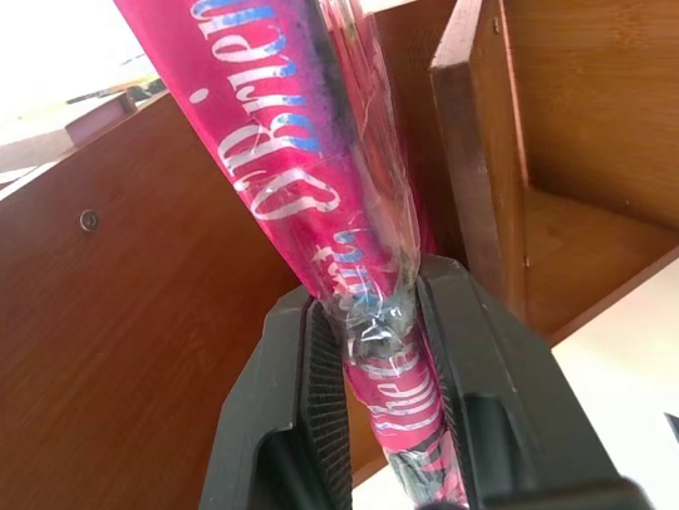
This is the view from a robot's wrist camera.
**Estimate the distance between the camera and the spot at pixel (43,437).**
171 millimeters.

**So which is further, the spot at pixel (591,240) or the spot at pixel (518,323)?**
The spot at pixel (591,240).

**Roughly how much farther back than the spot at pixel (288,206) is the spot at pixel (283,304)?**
25 millimeters.

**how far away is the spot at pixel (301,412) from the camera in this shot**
66 millimeters.

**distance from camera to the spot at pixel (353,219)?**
70 millimeters.

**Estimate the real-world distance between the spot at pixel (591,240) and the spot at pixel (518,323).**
273 millimeters.

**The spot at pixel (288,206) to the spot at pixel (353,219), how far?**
9 millimeters.

